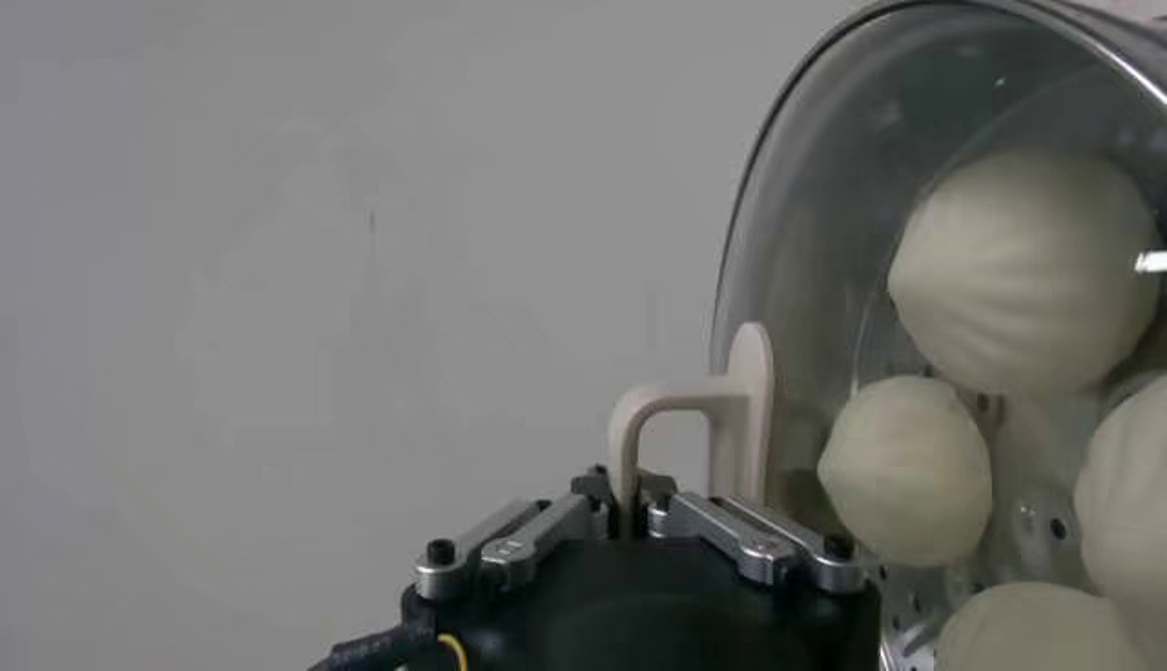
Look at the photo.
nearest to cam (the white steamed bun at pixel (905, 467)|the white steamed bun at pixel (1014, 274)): white steamed bun at pixel (1014, 274)
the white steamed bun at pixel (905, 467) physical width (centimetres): 6.1
